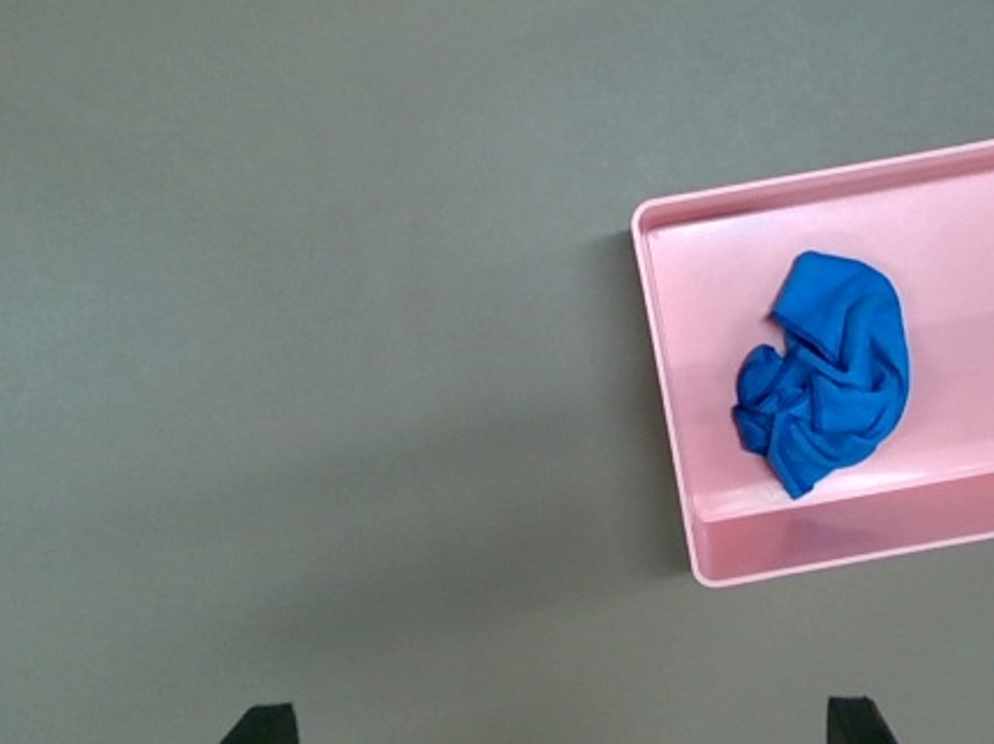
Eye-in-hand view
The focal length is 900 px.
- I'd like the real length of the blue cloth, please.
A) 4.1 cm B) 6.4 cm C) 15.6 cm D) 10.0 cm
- C
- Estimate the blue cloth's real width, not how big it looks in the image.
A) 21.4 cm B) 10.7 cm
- B
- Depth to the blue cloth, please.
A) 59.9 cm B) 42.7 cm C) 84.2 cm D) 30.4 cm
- A
